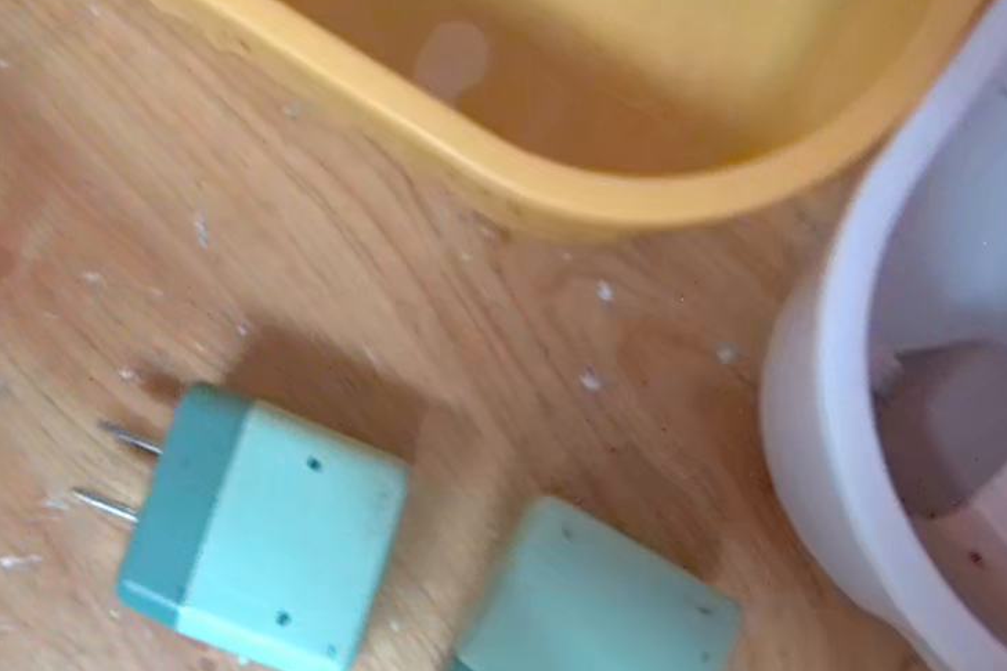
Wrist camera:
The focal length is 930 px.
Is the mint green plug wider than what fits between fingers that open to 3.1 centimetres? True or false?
true

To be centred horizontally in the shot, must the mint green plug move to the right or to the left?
right

